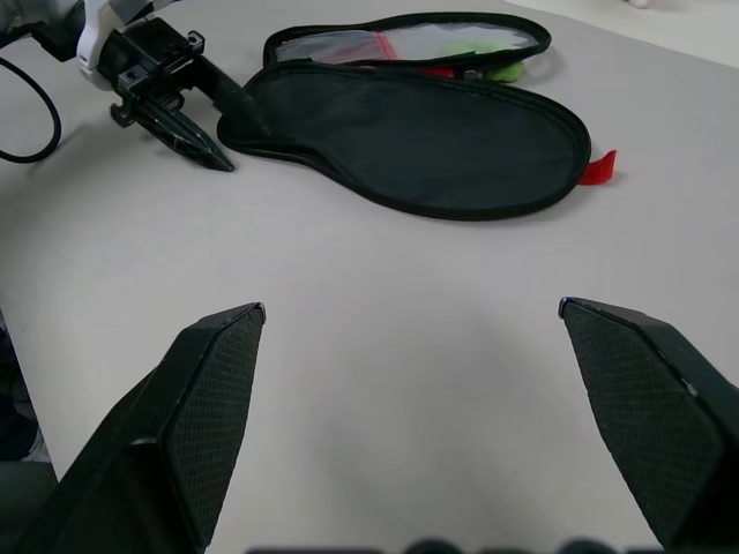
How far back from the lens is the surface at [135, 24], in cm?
Approximately 32.7cm.
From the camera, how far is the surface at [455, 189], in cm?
It's about 29.0cm away.
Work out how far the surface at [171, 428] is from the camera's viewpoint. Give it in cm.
I'd estimate 6.0cm.
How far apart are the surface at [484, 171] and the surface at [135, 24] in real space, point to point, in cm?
Looks like 27.2cm.
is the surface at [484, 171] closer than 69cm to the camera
yes
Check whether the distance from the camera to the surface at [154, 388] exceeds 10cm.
no
